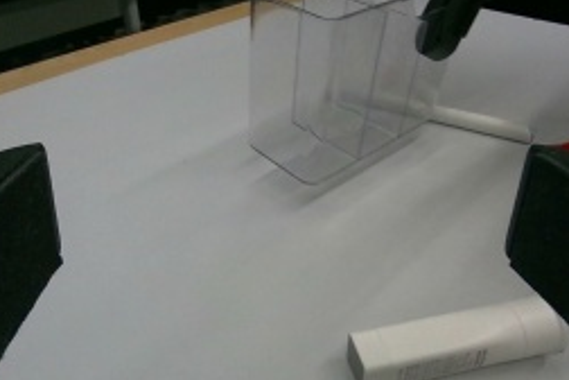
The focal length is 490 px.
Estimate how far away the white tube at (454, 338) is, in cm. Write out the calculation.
Real size: about 2.2 cm
Endpoints: (450, 315), (461, 368)
Size in the image = sqrt((461 - 450)^2 + (368 - 315)^2) = 54 px
Distance from the camera = focal length * real size / size in the image = 490 * 2.2 / 54 = 20.0 cm
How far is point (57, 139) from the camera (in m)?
0.385
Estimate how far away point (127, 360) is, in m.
0.225
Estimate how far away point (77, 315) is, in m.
0.247
